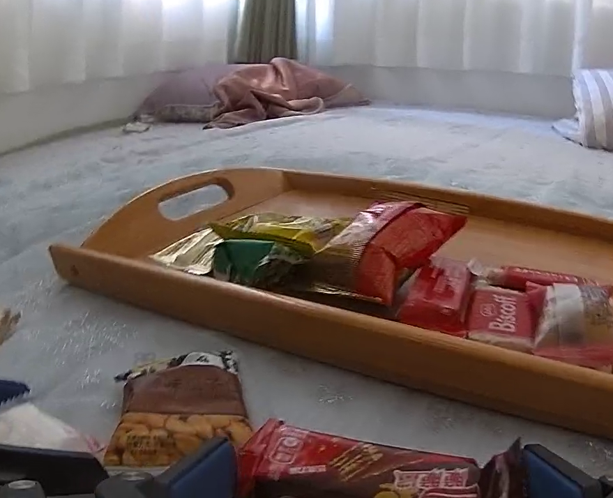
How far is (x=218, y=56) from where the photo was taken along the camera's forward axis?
161.7 centimetres

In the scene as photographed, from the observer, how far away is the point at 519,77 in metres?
1.51

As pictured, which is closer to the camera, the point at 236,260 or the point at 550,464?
the point at 550,464

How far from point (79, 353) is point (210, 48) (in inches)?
59.93

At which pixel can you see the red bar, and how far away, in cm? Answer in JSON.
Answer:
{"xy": [376, 487], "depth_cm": 13.4}

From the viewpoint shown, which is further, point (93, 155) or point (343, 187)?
point (93, 155)

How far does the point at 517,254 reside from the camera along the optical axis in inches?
12.94

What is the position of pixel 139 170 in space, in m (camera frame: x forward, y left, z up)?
(0.647, 0.217, 0.105)

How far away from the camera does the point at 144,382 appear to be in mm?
186

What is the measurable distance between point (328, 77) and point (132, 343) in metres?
1.48

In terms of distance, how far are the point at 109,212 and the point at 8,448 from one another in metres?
0.34

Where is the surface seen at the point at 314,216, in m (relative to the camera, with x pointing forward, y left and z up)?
(0.420, -0.006, 0.026)

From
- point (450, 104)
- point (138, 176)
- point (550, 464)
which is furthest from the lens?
point (450, 104)

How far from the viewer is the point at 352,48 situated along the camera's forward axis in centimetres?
176.7

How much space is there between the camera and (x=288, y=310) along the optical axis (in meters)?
0.22

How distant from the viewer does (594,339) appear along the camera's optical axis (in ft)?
0.63

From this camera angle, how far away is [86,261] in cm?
30.0

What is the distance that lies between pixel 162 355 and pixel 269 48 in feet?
5.45
